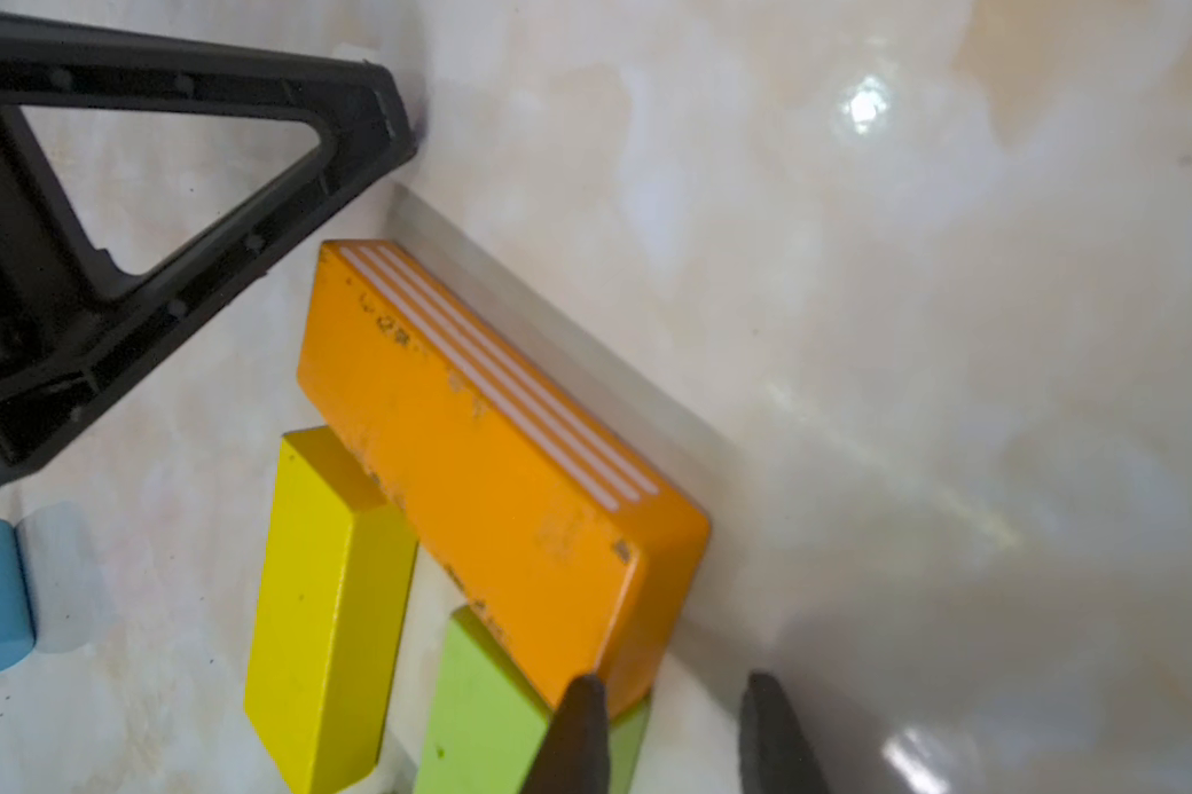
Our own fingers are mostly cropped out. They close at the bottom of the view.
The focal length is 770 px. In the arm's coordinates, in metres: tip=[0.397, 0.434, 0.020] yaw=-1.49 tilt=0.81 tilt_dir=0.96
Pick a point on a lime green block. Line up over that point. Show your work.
Lime green block: at (467, 764)
Where the gripper would land: (726, 717)
Offset right in the image ~ -0.034 m
Offset up in the image ~ -0.011 m
Image right, in the arm's axes = (cos(yaw), sin(yaw)) = (cos(-1.49), sin(-1.49)) = (0.081, -0.997)
Image up, in the arm's axes = (-sin(yaw), cos(yaw)) = (0.997, 0.081)
Move = offset right * image right + offset up * image up = -0.034 * (0.081, -0.997) + (-0.011) * (0.997, 0.081) = (-0.014, 0.033) m
New position = tip + move = (0.397, 0.434) + (-0.014, 0.033) = (0.383, 0.467) m
Distance to move = sqrt((-0.014)**2 + 0.033**2) = 0.036 m
Lined up before the move (within 0.02 m)? 0.036 >= 0.02, so no
